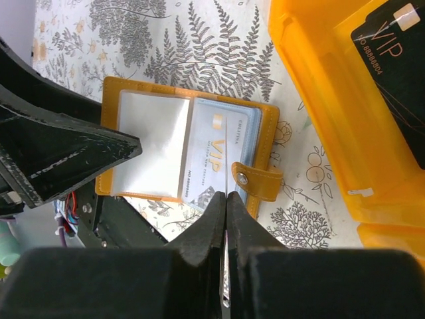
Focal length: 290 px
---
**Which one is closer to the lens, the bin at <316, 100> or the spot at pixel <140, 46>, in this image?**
The bin at <316, 100> sits closer.

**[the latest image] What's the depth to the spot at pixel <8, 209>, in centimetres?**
36.5 centimetres or so.

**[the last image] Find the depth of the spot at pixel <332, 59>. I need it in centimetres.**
It's roughly 14.8 centimetres from the lens.

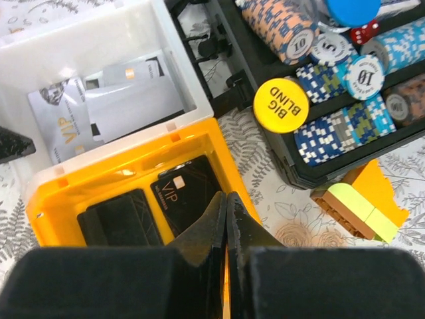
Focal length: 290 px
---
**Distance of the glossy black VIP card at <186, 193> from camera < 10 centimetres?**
Nope.

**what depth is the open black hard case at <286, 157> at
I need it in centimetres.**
Roughly 25.2 centimetres from the viewpoint.

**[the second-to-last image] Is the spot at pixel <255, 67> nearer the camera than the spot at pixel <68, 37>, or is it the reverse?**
Closer: the spot at pixel <255, 67>

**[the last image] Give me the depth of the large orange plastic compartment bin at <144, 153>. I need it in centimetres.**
Around 22.1 centimetres.

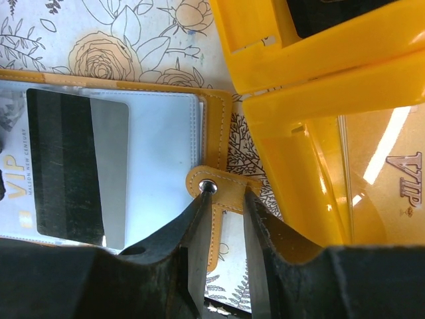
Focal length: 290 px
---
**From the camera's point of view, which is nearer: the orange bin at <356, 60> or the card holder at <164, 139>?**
Closer: the orange bin

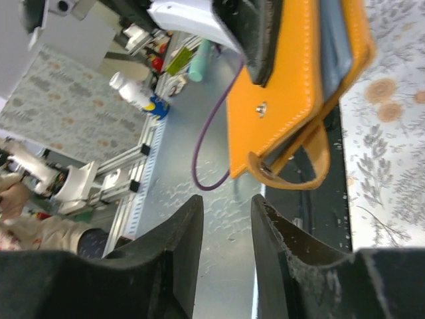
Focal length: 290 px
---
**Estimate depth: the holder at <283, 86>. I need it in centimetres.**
Approximately 12.0 centimetres.

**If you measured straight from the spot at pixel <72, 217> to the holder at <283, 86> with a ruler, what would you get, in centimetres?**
About 98.6 centimetres, straight-line.

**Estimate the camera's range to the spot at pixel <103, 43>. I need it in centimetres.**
Approximately 240.1 centimetres.

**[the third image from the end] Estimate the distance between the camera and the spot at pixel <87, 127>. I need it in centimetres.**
Approximately 29.3 centimetres.

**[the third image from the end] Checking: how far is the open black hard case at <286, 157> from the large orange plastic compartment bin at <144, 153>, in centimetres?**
About 12.2 centimetres.

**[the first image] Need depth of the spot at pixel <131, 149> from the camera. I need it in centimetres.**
Estimated at 22.4 centimetres.

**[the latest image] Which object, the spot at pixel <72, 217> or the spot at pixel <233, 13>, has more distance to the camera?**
The farther one is the spot at pixel <72, 217>.

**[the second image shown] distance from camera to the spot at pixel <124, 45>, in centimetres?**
I'd say 28.2 centimetres.

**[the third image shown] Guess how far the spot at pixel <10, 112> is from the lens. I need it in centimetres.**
Its depth is about 15.9 centimetres.

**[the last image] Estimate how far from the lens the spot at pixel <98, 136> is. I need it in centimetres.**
Its depth is about 211.7 centimetres.

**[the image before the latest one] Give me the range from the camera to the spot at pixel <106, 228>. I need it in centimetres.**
It's 16.9 centimetres away.

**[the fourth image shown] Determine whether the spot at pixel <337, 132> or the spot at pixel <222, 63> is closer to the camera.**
The spot at pixel <337, 132>.

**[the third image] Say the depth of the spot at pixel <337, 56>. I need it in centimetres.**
I'd say 6.9 centimetres.

